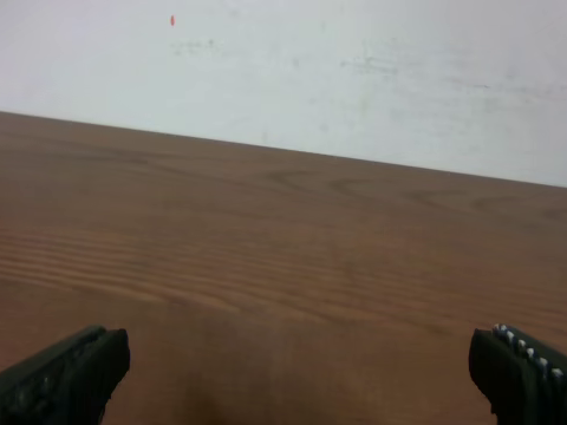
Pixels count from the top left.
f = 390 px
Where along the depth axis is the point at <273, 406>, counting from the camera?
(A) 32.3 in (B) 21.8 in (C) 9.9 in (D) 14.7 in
C
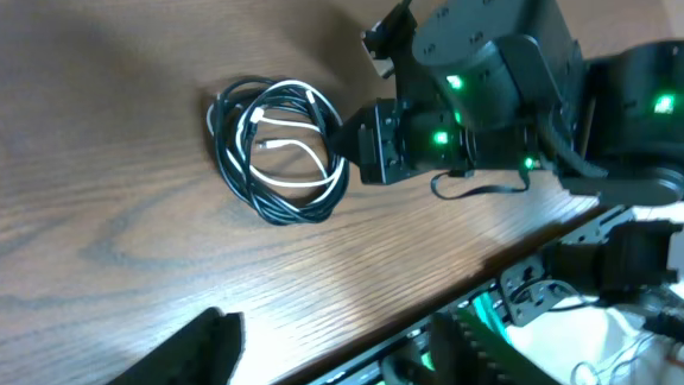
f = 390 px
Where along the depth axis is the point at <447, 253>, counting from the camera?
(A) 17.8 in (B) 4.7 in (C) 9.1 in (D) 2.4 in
A
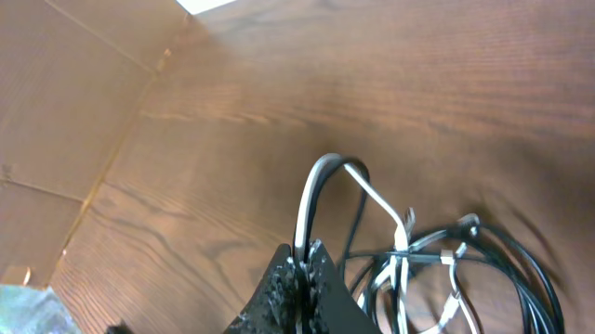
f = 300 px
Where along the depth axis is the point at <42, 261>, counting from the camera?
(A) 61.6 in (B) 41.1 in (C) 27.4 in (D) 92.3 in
C
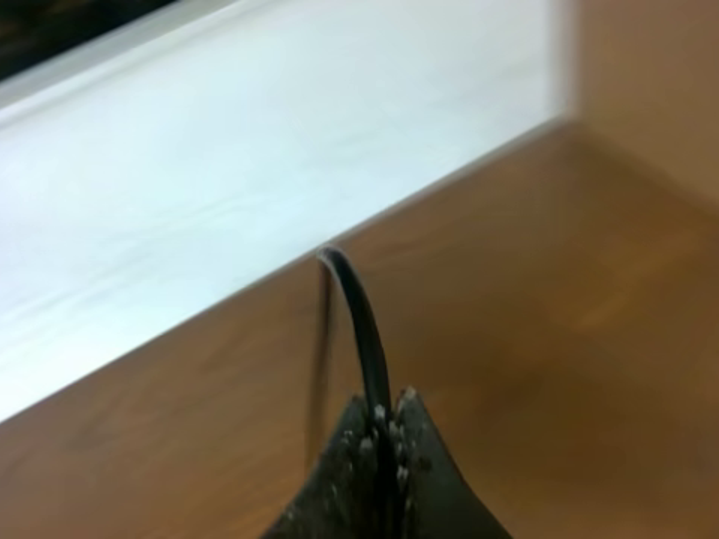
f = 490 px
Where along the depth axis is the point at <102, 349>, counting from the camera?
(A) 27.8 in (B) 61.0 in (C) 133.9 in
A
